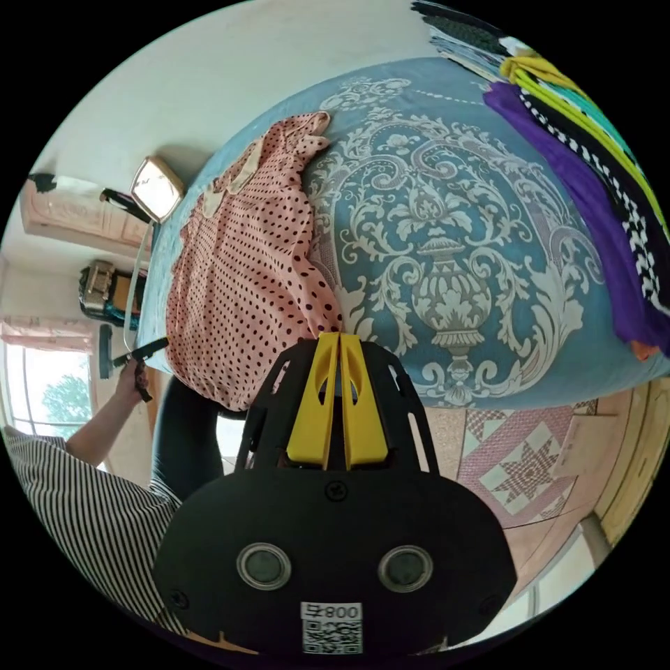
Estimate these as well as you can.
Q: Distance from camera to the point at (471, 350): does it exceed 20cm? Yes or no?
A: No
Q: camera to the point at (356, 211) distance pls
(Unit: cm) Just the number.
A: 19.2
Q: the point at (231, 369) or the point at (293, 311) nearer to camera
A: point at (293, 311)
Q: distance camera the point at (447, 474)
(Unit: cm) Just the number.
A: 52.9
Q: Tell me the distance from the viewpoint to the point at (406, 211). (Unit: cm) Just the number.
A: 16.6
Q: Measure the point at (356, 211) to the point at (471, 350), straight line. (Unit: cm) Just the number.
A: 18.3
